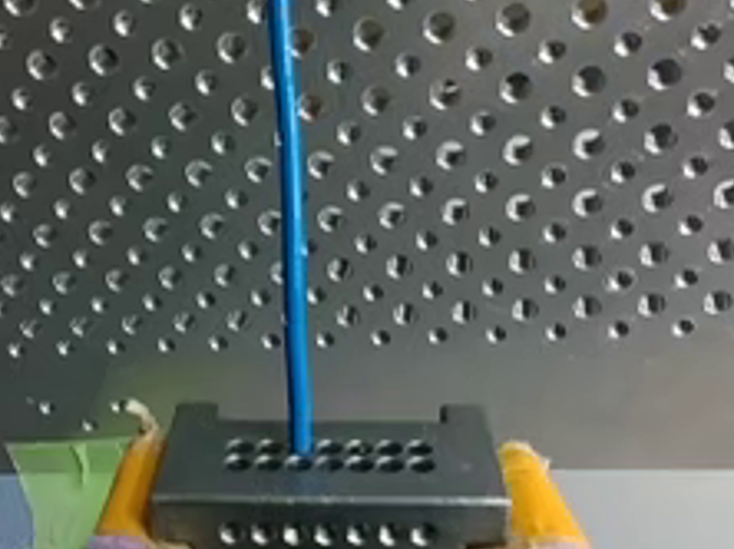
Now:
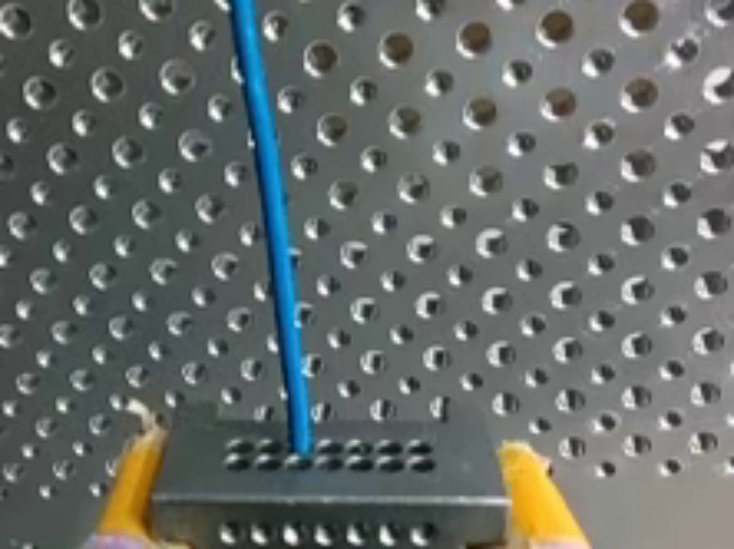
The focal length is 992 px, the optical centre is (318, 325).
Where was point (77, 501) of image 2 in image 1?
[94, 360]
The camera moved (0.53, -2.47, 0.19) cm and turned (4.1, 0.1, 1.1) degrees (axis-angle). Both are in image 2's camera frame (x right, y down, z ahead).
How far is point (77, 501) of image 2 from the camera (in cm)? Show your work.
Same point in image 1: (94, 360)
Lens distortion: small
Corrected for the turn = (94, 360) rotated by (-4.1, -0.1, -1.1) degrees = (92, 436)
Parallax in y = 436 - 501 = -65 px
Pixels from centre = 436 - 325 = 111 px
Depth = (focal length * move down - pixels from centre * move ahead) / parallax = (992 * (-2.47) - 111 * 0.19) / (-65) = (-2450.24 - 21.09) / (-65) = -2471.33 / (-65) = 38.0 cm
